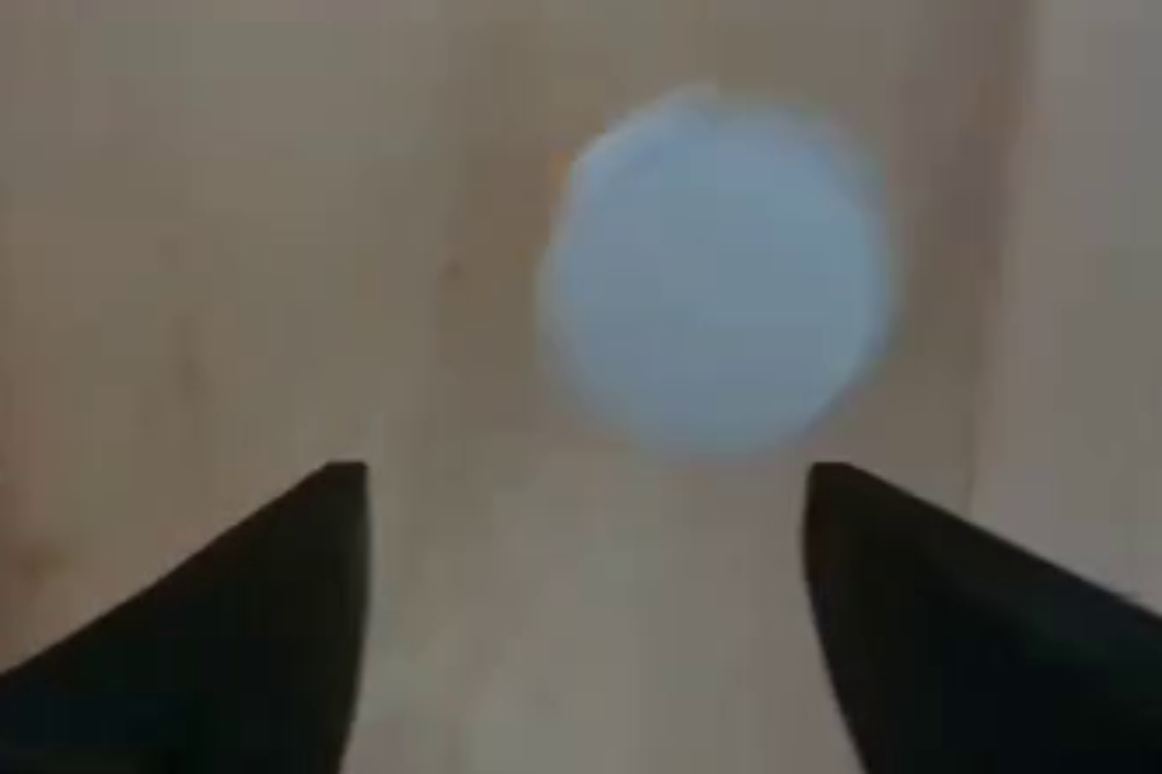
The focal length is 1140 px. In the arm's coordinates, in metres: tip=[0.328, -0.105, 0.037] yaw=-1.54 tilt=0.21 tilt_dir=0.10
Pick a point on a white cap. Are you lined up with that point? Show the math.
White cap: at (715, 316)
Where the gripper would land: (582, 413)
Error right in the image: about 0.009 m
Error up in the image: about 0.022 m
Image right, in the arm's axes = (cos(yaw), sin(yaw)) = (cos(-1.54), sin(-1.54)) = (0.031, -1.000)
Image up, in the arm's axes = (-sin(yaw), cos(yaw)) = (1.000, 0.031)
Move = error right * image right + error up * image up = 0.009 * (0.031, -1.000) + 0.022 * (1.000, 0.031) = (0.022, -0.008) m
Target = tip + move = (0.328, -0.105) + (0.022, -0.008) = (0.350, -0.113) m
Length of the move = sqrt(0.022^2 + (-0.008)^2) = 0.023 m
Lined up (within 0.02 m)? 0.023 >= 0.02, so no
